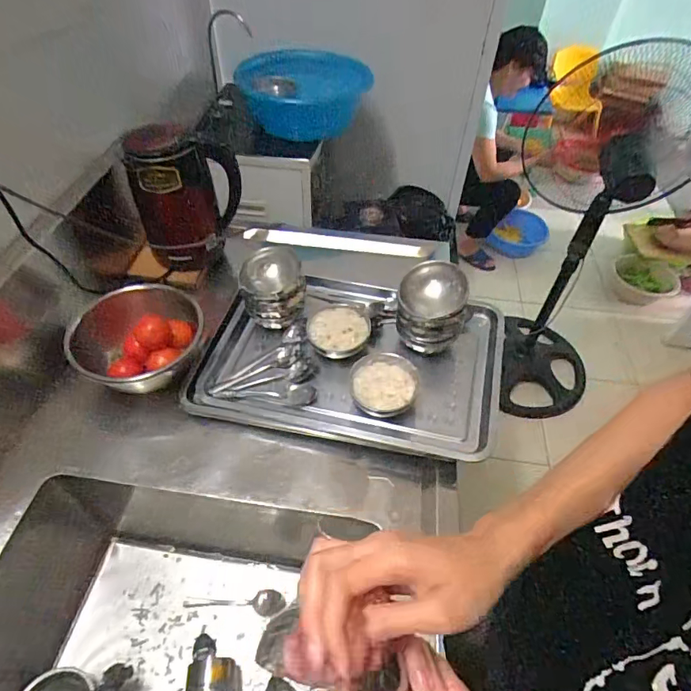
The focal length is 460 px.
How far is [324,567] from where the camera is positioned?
30.3 centimetres

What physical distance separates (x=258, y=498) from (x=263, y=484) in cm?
2.2

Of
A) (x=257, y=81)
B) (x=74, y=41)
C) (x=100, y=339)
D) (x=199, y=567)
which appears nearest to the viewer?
(x=100, y=339)

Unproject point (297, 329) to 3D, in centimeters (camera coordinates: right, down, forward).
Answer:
(-8.9, -2.9, 84.8)

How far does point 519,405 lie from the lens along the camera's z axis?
5.918 ft

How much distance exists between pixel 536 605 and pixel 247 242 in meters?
0.90

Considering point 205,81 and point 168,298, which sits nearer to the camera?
point 168,298

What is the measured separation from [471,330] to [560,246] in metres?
2.12

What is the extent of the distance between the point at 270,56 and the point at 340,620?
1273mm

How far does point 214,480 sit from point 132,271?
1.730ft

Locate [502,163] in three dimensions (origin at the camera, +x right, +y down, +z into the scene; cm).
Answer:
(77.8, -90.6, 229.8)

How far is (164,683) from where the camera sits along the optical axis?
76.6 centimetres

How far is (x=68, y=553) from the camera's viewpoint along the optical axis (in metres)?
0.82

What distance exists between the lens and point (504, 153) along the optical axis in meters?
2.29

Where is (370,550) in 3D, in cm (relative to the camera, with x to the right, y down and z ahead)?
(1.6, 13.5, 31.1)

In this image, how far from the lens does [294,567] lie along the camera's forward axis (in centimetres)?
86.5

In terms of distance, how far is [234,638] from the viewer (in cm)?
80.4

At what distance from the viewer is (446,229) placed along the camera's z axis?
4.860 feet

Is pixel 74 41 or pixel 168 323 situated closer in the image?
pixel 168 323

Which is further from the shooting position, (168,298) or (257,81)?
(257,81)

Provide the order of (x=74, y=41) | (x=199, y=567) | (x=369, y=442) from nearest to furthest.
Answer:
1. (x=369, y=442)
2. (x=199, y=567)
3. (x=74, y=41)

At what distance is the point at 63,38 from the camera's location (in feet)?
3.41

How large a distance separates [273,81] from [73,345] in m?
0.84
